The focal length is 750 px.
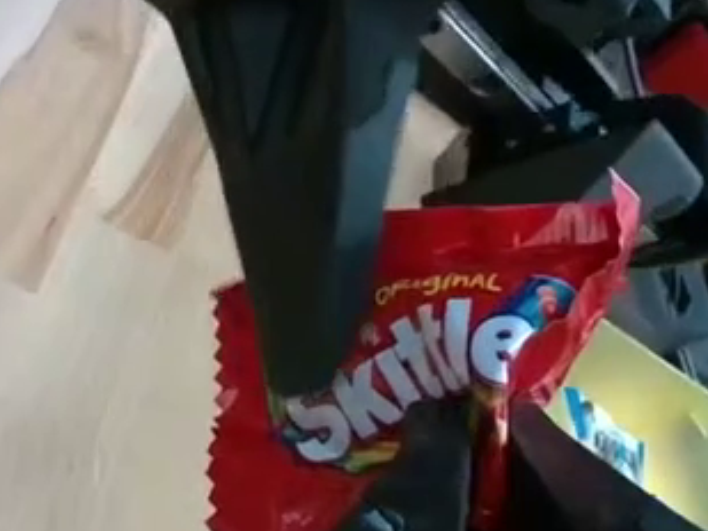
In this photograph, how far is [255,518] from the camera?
119mm

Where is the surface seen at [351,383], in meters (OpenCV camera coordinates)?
(0.000, 0.018, 0.114)

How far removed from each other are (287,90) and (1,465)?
0.529 feet

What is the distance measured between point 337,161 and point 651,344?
42.4cm

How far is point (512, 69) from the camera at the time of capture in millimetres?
156

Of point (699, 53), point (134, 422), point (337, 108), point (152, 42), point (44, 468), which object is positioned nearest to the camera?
point (337, 108)

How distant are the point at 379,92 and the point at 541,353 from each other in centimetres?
4.5

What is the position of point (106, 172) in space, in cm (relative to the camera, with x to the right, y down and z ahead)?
(-10.0, -3.8, 32.0)

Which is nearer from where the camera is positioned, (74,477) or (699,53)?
(74,477)

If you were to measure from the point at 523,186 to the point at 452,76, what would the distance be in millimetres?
28

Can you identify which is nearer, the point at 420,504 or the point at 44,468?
the point at 420,504

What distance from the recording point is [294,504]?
0.383 feet

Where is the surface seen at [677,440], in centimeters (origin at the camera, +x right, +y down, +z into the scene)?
(20.9, 11.3, 45.9)

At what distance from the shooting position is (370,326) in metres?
0.113

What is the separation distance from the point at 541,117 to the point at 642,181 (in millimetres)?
27

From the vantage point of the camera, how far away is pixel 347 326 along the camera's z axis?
105mm

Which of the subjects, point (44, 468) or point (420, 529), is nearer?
point (420, 529)

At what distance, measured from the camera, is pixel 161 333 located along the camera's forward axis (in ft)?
0.950

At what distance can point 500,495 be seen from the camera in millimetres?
91

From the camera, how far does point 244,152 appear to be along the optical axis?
121 millimetres

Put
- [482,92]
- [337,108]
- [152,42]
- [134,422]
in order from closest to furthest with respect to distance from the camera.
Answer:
[337,108] < [482,92] < [134,422] < [152,42]

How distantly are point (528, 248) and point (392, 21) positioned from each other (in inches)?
1.52

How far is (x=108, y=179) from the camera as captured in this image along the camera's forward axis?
31.9cm
